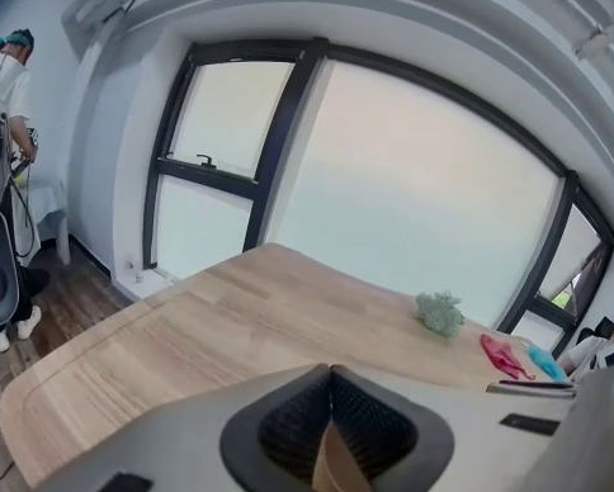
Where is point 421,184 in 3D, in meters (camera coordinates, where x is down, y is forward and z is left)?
(-0.317, 0.834, -0.559)

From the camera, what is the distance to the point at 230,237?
1.084 metres

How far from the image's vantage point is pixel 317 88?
2.821ft

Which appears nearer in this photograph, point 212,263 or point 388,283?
point 388,283

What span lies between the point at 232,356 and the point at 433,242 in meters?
1.003

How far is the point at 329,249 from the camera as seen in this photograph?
1.011 meters

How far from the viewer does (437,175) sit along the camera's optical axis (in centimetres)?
80.7

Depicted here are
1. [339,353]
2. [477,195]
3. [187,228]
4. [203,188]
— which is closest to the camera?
[339,353]

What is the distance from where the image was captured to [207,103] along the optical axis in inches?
39.54

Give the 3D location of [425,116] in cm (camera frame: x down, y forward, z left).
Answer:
(-67.1, 76.4, -57.1)

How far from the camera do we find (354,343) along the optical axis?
31.0 cm

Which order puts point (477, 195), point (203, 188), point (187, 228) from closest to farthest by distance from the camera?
point (477, 195), point (203, 188), point (187, 228)

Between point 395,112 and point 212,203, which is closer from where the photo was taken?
point 395,112

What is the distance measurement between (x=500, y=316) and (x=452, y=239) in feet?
2.163

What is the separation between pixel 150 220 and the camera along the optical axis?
1.212 metres

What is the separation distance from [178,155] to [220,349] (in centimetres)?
140.3

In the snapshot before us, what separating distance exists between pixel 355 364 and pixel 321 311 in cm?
14.0

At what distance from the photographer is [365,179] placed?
901mm

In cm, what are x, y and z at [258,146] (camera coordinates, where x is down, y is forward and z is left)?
(-54.1, 98.5, 26.9)

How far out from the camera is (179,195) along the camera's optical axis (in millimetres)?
1142

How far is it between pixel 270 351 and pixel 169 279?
4.774ft

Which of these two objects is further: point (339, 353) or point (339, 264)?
point (339, 264)

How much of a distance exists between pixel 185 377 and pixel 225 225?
1.006m
